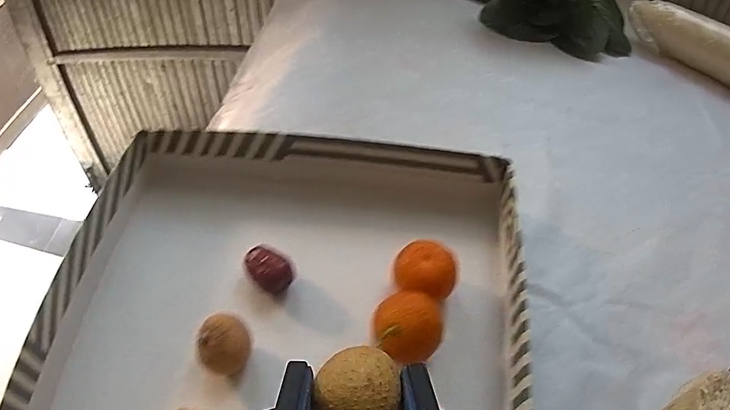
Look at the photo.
When the tan fruit near column 357, row 387 is moved over to the brown round fruit near column 226, row 342, does it end up farther from the camera or closer to it? Return JSON.
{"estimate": "farther"}

Looking at the picture, would you say the tan fruit near column 357, row 387 is left or right of the brown round fruit near column 226, row 342? Return JSON.
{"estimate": "right"}

Would the robot find the brown round fruit near column 226, row 342 too wide for its fingers, which open to 0.01 metres? Return JSON.
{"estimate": true}

